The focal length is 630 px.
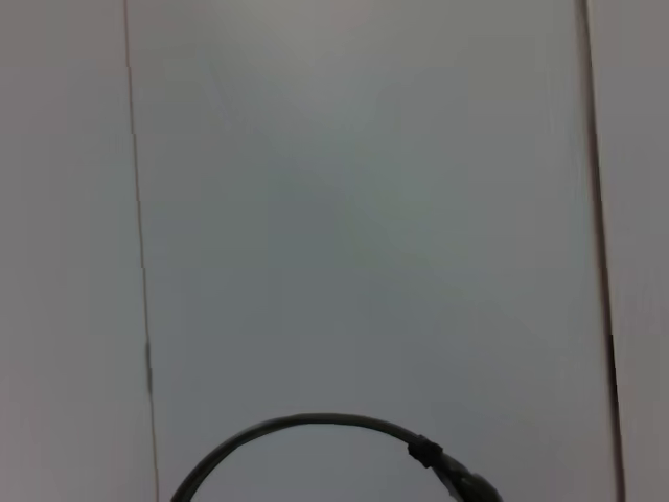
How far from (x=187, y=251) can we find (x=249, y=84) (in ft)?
0.484

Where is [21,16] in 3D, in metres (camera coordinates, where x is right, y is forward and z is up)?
(-0.292, 0.581, 0.215)

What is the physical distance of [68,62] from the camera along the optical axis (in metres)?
0.587

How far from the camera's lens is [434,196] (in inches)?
16.13

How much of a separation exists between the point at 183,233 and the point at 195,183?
1.74 inches

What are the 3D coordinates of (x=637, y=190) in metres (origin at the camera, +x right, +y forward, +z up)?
(0.158, 0.343, 0.033)

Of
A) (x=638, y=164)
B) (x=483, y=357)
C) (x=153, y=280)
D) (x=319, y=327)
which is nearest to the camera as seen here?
(x=638, y=164)

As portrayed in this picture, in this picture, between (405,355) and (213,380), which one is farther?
(213,380)

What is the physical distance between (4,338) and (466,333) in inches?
17.10

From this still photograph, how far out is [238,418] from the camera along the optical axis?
1.682 feet

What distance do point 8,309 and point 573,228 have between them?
0.500 metres

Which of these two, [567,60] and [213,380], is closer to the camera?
[567,60]

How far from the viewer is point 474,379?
0.401m

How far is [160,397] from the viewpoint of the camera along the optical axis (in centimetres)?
55.8

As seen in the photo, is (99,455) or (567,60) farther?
(99,455)

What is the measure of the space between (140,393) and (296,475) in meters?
0.175

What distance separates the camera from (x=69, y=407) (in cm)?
61.2

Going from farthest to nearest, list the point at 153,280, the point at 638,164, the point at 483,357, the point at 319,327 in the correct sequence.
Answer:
1. the point at 153,280
2. the point at 319,327
3. the point at 483,357
4. the point at 638,164

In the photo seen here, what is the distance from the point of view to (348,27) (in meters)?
0.439

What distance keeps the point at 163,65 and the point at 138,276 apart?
0.183 meters

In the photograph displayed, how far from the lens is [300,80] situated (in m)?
0.463

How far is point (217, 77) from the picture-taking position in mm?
503

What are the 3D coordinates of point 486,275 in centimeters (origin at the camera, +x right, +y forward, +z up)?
(9.0, 39.3, -1.4)
